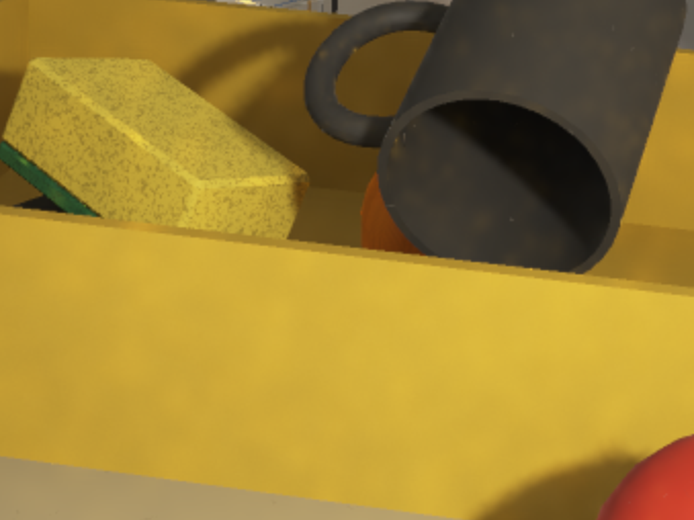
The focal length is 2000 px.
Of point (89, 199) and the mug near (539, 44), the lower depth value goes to the mug near (539, 44).
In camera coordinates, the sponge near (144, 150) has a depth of 65.6 cm.
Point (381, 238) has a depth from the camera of 65.7 cm.
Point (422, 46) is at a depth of 78.7 cm.
